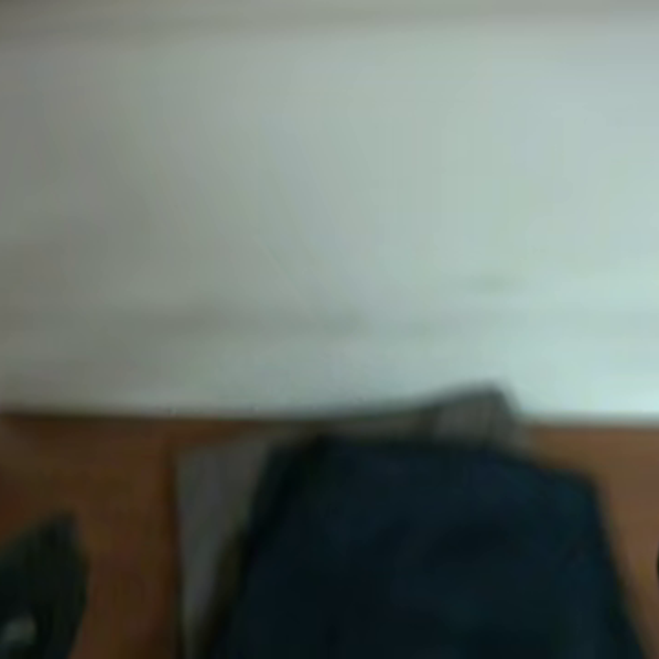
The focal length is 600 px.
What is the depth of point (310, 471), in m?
0.472
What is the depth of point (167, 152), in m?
0.386
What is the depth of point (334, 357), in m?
0.517
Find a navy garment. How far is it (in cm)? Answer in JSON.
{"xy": [431, 555], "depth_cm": 42.8}
